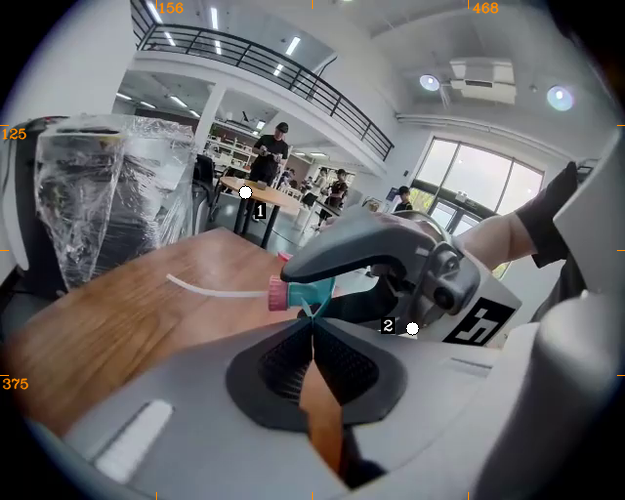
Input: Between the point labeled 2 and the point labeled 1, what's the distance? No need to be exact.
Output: 1.4 m
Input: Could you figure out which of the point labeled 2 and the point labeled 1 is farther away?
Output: the point labeled 1
